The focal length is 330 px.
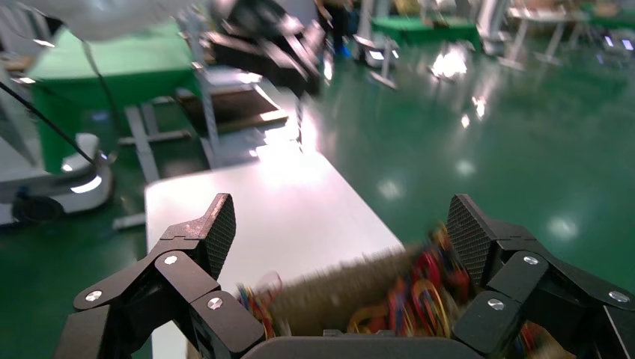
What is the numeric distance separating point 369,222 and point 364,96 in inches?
103.88

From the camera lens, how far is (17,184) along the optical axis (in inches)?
58.83

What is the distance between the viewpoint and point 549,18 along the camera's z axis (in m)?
4.27

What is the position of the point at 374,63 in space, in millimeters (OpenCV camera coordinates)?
(696, -1506, 4110)

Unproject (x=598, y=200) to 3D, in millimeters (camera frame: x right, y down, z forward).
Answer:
(1680, 106, 1946)

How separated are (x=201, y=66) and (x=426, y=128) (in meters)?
1.88

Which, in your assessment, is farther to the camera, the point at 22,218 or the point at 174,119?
the point at 174,119

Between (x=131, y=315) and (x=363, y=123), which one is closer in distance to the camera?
(x=131, y=315)

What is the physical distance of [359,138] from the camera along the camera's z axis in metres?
2.52

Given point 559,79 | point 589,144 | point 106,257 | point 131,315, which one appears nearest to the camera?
point 131,315

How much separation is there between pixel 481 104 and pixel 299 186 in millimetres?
2814

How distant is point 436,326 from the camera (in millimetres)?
332

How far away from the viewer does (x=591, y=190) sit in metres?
2.02

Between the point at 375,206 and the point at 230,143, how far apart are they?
87.8cm

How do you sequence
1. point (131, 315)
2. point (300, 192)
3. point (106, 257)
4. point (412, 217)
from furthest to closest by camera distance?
1. point (412, 217)
2. point (106, 257)
3. point (300, 192)
4. point (131, 315)

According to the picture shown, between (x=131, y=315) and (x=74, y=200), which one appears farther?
(x=74, y=200)

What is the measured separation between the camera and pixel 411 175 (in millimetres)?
2133

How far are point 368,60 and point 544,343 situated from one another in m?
4.17

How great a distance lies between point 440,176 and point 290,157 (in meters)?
1.42

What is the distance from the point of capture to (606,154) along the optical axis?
2.37 meters

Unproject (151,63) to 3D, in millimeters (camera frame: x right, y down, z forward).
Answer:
(-703, -503, 1358)

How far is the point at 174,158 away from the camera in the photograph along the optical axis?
2153 mm

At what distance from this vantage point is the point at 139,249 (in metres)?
1.51
